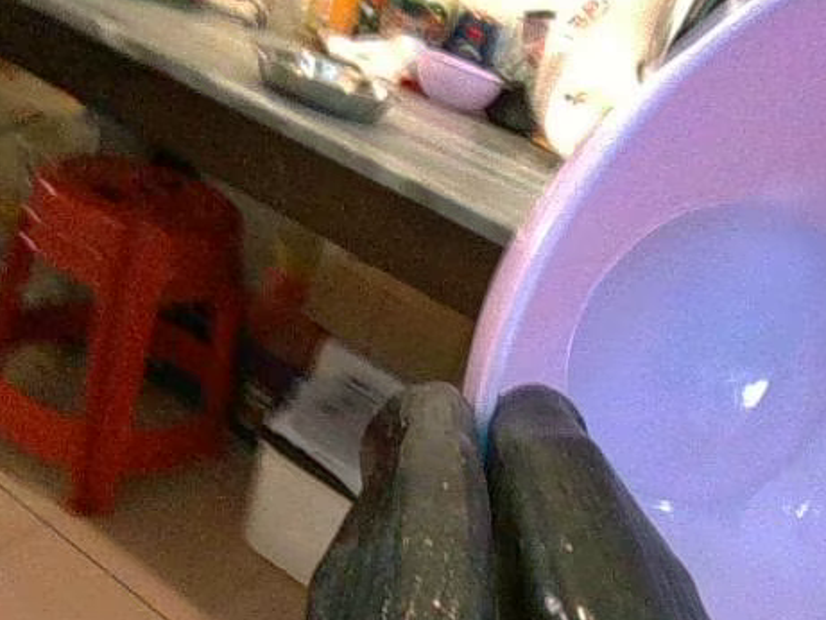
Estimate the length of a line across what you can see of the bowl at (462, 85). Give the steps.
Physical span: about 12.5 cm
Edge pixels: (416, 67), (494, 98)
Span in the image = sqrt((494 - 416)^2 + (98 - 67)^2) = 84 px
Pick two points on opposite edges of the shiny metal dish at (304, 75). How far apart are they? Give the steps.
Physical span: about 13.1 cm
Edge pixels: (259, 58), (386, 106)
Span in the image = sqrt((386 - 259)^2 + (106 - 58)^2) = 136 px
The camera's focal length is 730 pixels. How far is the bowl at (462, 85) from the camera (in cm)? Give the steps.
Depth = focal length * physical span / span in the image = 730 * 12.5 / 84 = 108.6 cm
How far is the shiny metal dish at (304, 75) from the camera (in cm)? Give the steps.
Depth = focal length * physical span / span in the image = 730 * 13.1 / 136 = 70.3 cm
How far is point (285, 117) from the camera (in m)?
0.64
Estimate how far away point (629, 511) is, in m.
0.07
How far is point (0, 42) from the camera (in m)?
0.83
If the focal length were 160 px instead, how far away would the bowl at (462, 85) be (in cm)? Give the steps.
Depth = focal length * physical span / span in the image = 160 * 12.5 / 84 = 23.8 cm
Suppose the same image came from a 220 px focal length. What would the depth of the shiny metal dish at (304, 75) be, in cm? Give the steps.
Depth = focal length * physical span / span in the image = 220 * 13.1 / 136 = 21.2 cm
